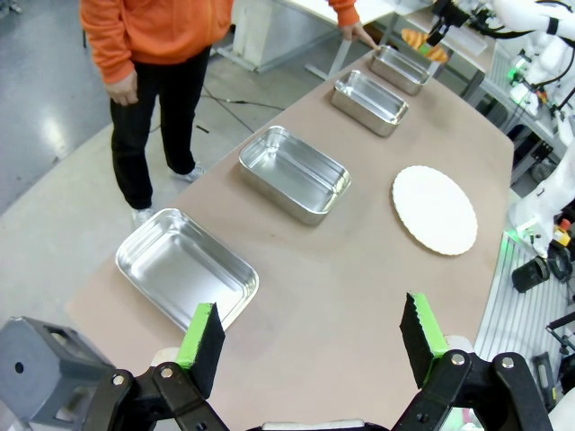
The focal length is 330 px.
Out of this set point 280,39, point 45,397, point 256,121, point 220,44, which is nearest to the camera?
point 45,397

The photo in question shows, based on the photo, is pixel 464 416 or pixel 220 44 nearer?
pixel 464 416

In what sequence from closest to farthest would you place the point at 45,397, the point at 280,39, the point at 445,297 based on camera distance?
1. the point at 445,297
2. the point at 45,397
3. the point at 280,39

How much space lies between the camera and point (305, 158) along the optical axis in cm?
60.1

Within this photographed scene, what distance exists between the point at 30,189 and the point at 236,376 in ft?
5.471

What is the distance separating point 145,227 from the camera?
441 mm

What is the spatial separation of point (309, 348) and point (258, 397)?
0.347 ft

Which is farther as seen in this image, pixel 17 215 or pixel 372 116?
pixel 17 215

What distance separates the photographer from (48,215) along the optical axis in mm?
1341

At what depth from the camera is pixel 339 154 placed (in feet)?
2.227

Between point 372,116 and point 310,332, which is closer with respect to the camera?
point 310,332

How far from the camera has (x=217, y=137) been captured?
5.934 ft

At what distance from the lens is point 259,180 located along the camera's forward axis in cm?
53.8

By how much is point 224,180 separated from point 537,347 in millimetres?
985

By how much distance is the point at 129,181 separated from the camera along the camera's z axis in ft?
3.931

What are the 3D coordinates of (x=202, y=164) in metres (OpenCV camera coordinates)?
(-0.454, -0.298, 1.695)

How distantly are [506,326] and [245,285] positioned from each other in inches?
29.48

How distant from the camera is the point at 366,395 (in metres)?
0.439

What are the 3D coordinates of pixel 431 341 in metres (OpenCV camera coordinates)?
(0.053, 0.044, 0.105)

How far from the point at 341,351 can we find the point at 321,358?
0.036 metres

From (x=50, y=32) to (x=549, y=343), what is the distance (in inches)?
150.58

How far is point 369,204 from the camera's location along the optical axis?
2.059 feet

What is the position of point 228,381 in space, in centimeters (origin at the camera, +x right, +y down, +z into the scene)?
(-8.1, 22.3, 40.9)
